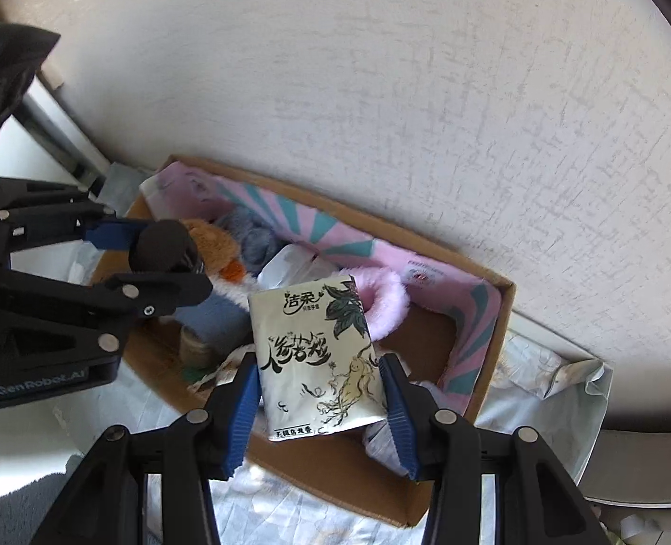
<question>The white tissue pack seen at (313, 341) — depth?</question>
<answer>Roughly 0.116 m</answer>
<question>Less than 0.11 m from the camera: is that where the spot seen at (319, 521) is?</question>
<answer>Nope</answer>
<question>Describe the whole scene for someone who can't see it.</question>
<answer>A black gripper with blue pads holds a pale packet printed with Chinese characters and a green leaf above an open cardboard box. The box has a pink and teal striped lining and holds soft-looking items, including a fluffy pink one. A pale textured wall stands behind it, and part of another black robot arm shows at the left.</answer>
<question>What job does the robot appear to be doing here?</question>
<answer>Moving a packet into or out of a box</answer>
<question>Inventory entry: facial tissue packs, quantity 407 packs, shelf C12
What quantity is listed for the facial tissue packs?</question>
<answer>407 packs</answer>
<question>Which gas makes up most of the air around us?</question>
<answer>Nitrogen</answer>
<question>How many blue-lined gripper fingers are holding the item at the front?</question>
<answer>Two blue-lined fingers are holding it.</answer>
